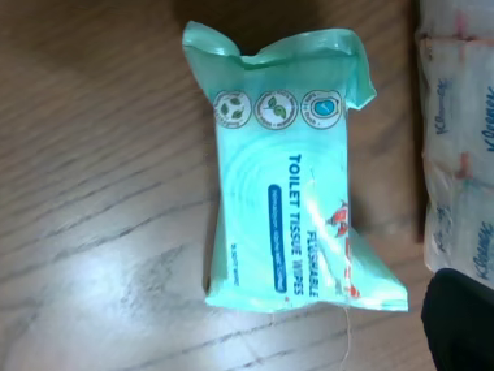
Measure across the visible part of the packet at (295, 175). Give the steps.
Physical span ~ 10.3 cm
Edges: (283, 39), (307, 304)
Apparent span = sqrt((307 - 283)**2 + (304 - 39)**2) = 266 px
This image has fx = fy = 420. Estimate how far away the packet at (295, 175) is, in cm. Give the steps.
Depth = focal length * physical span / apparent span = 420 * 10.3 / 266 = 16.3 cm
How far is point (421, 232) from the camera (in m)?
0.210
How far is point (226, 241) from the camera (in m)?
0.169
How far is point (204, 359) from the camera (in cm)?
21.5
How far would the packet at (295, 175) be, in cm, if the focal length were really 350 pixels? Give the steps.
Depth = focal length * physical span / apparent span = 350 * 10.3 / 266 = 13.6 cm
